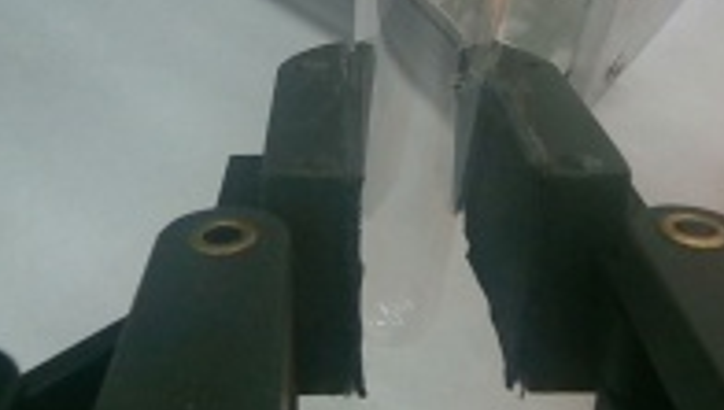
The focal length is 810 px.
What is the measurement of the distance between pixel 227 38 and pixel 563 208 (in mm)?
168

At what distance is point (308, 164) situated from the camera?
7.9cm

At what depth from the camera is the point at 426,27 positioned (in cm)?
8.4

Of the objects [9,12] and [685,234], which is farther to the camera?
[9,12]

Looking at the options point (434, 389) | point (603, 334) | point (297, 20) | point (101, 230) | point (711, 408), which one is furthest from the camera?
point (297, 20)

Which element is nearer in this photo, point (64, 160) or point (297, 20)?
point (64, 160)

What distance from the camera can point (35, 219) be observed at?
0.645 feet

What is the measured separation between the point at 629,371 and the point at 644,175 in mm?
131

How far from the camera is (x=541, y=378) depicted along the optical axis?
86mm

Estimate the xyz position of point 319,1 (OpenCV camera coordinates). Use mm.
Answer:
(-13, -61, 235)

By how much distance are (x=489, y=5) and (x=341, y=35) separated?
0.489 ft

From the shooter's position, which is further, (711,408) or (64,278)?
(64,278)

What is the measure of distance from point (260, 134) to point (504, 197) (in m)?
0.131

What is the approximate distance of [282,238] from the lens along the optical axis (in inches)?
2.91

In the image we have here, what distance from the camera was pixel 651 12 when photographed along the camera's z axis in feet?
0.680

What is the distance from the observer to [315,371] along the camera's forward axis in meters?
0.083

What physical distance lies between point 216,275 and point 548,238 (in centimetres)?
3.2

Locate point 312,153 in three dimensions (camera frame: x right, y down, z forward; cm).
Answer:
(-0.5, -0.5, 8.1)

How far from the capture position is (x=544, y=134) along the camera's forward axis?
0.082 m

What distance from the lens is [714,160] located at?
202 mm

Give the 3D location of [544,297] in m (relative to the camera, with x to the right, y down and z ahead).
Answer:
(0.018, 0.009, 0.081)

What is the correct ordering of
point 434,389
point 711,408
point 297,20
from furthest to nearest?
point 297,20
point 434,389
point 711,408

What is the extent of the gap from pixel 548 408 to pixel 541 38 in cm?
8.9
